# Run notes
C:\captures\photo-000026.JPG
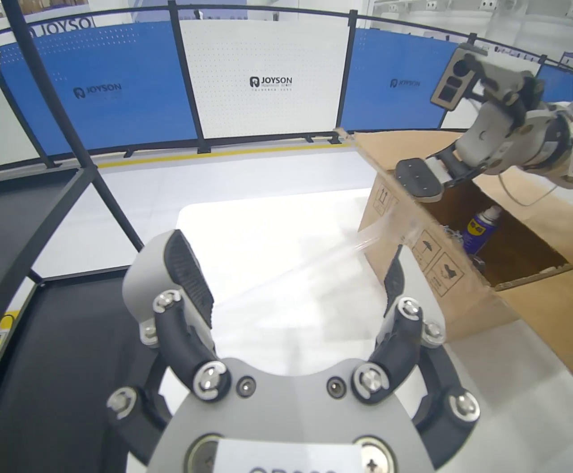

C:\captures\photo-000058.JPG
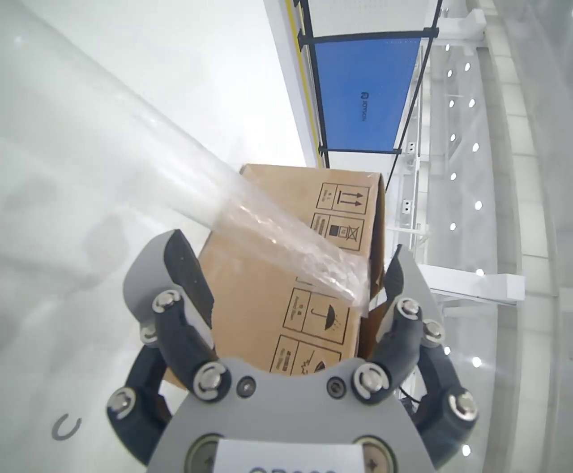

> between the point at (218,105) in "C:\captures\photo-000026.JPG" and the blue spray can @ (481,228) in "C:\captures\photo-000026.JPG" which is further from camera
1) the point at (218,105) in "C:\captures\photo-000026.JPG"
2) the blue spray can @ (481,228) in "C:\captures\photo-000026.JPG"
1) the point at (218,105) in "C:\captures\photo-000026.JPG"
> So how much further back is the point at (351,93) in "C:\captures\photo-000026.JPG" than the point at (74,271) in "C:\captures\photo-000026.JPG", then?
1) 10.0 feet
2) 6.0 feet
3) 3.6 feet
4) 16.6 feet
3) 3.6 feet
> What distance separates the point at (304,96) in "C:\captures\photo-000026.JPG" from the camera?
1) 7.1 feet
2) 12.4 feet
1) 7.1 feet
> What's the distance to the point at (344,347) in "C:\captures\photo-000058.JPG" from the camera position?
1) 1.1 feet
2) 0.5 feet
2) 0.5 feet
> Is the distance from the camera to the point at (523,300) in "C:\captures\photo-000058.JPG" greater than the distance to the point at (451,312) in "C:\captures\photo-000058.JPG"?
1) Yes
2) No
2) No
